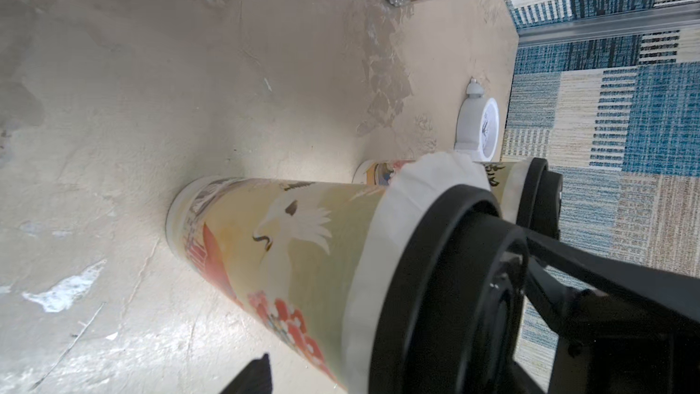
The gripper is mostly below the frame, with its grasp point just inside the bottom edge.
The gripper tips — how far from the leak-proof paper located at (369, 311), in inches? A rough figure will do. About 1 in
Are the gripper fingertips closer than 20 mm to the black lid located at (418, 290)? No
